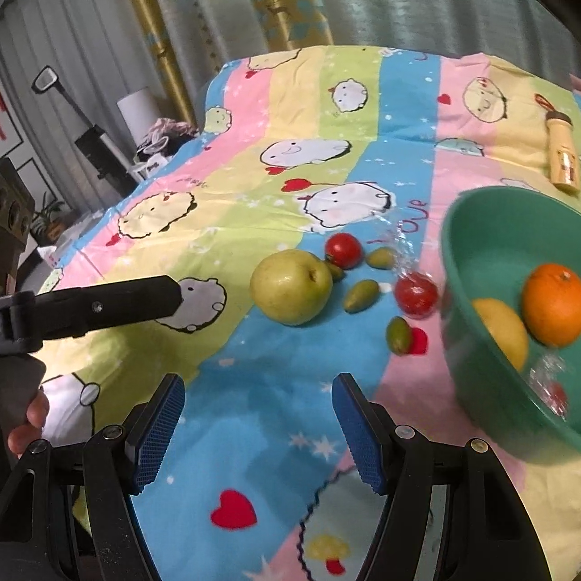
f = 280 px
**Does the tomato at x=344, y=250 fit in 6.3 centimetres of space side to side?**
Yep.

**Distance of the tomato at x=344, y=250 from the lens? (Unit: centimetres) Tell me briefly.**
From the viewpoint of this photo, the tomato at x=344, y=250 is 21.8 centimetres away.

